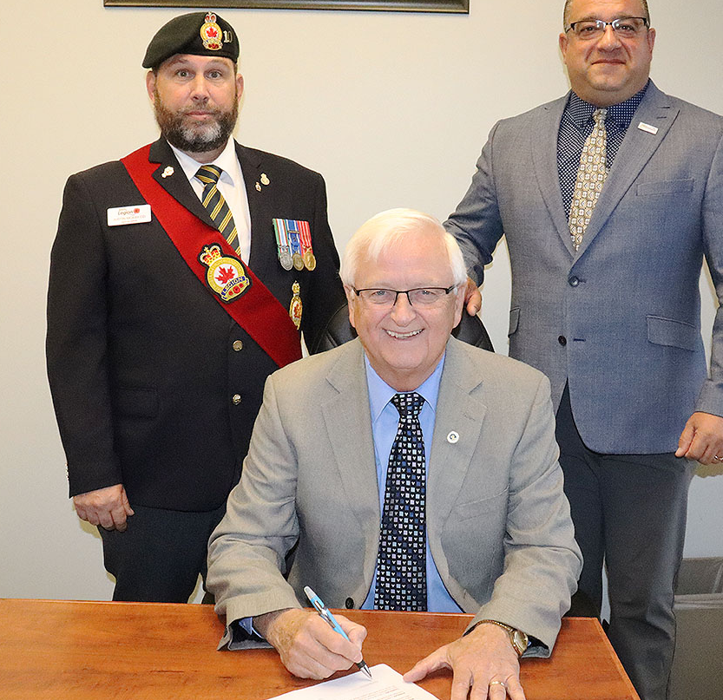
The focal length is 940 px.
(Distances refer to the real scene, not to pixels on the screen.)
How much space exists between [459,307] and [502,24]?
1.57 m

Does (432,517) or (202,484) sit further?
(202,484)

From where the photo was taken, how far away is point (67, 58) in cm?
302

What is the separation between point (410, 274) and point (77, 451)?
3.13ft

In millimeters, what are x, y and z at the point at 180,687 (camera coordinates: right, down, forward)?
(-245, 459, 1271)

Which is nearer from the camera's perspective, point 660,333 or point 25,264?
point 660,333

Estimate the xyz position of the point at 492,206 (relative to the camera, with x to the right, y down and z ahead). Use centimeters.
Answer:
(35, -38, 252)

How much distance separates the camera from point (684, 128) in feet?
7.41

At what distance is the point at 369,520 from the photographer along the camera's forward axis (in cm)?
168

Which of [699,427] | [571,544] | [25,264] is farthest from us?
[25,264]

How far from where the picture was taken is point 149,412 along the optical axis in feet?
7.29

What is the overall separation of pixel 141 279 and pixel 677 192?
4.18ft

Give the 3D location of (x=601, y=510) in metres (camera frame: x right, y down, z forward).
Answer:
(0.61, 0.41, 2.38)

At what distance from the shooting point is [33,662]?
4.40 ft

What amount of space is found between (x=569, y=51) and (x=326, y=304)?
0.85 metres

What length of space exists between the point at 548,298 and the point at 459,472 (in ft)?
2.56

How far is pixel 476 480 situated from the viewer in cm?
169

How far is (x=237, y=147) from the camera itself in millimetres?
2372

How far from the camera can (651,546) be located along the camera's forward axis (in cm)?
228

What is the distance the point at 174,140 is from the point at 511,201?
2.78 ft

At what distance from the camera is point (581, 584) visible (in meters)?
2.45

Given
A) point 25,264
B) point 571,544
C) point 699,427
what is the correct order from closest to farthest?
1. point 571,544
2. point 699,427
3. point 25,264
